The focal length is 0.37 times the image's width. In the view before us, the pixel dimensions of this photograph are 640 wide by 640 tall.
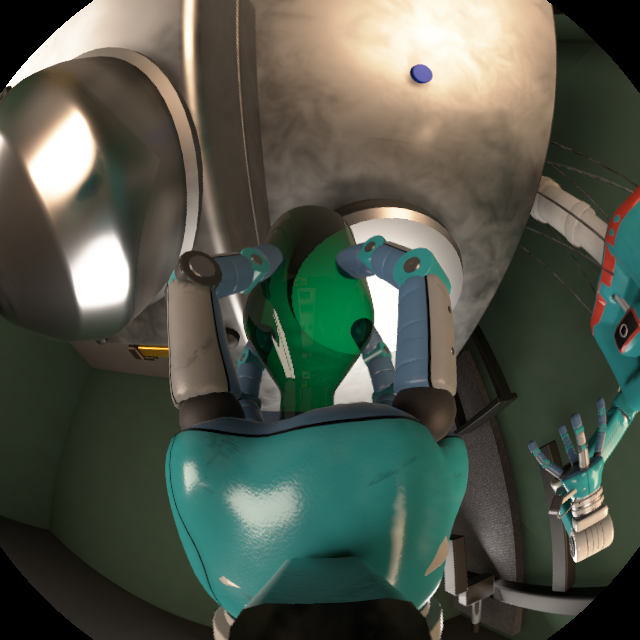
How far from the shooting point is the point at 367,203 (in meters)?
0.289

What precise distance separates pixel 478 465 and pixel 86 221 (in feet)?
6.418

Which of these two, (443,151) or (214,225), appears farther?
(443,151)

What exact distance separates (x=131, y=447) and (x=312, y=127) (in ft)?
9.973

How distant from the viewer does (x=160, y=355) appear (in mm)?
381

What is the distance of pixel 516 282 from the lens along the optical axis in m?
1.057

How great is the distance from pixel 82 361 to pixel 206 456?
4.150m

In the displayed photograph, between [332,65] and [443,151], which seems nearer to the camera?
[332,65]

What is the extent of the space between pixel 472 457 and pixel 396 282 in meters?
1.899

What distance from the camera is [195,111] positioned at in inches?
3.44

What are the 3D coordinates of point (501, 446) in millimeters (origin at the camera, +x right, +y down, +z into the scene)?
(1142, 796, 1024)

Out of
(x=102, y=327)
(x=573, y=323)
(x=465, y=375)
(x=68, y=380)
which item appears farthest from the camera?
(x=68, y=380)

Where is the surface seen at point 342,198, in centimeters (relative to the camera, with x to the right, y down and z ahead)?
(3.2, -17.3, 30.5)

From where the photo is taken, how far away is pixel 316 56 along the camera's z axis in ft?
0.508

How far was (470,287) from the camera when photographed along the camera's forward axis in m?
0.422

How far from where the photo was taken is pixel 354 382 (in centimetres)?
68.0

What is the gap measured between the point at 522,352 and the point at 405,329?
1517mm

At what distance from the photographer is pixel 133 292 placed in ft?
0.355

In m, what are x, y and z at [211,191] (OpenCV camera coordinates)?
(-0.072, -0.086, 0.130)

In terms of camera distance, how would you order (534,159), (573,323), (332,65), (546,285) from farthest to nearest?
(546,285), (573,323), (534,159), (332,65)

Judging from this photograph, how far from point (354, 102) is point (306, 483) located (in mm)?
345

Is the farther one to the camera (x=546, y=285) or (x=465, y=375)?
(x=465, y=375)

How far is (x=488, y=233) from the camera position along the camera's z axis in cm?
33.0
